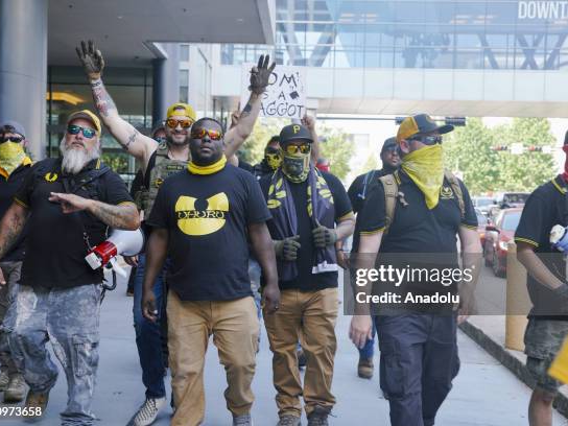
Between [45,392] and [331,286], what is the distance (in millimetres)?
2135

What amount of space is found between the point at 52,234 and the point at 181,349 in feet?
3.55

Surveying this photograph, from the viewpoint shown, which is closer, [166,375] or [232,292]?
[232,292]

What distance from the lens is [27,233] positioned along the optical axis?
518cm

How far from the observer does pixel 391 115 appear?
160 ft

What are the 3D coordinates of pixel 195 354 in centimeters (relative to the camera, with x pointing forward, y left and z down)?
(491, 54, 86)

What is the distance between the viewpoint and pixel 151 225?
4.99m

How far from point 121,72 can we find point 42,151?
564 inches

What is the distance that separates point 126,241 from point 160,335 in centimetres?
92

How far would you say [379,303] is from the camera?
16.3ft

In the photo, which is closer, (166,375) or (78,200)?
(78,200)

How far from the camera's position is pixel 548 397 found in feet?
15.6

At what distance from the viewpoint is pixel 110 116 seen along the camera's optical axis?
611 cm

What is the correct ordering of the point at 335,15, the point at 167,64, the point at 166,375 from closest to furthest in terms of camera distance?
the point at 166,375, the point at 167,64, the point at 335,15

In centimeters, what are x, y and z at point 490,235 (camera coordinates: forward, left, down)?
(1949, -499, 54)

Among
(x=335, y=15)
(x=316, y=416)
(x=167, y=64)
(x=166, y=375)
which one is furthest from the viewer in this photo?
(x=335, y=15)

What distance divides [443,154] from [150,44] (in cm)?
1855

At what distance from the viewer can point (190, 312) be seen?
4.94 metres

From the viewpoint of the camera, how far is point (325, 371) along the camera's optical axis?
5710 millimetres

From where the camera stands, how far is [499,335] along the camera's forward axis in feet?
31.1

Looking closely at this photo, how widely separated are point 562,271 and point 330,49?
42658mm

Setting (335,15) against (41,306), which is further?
(335,15)

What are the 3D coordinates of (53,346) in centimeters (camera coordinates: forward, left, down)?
(505, 144, 83)
